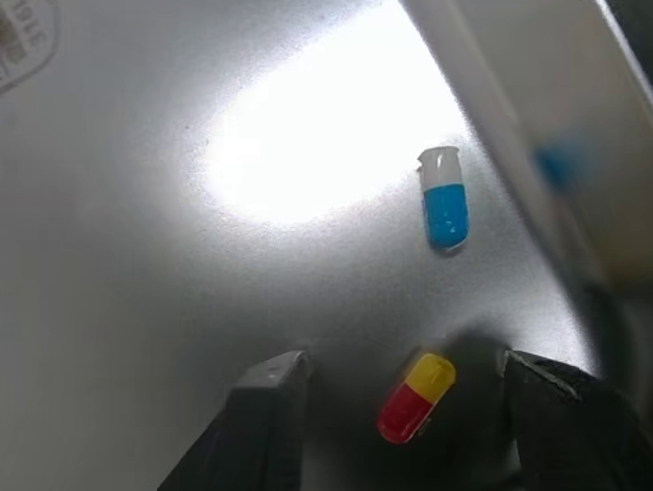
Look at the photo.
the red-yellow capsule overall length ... 1.8 cm
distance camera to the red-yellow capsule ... 10.0 cm
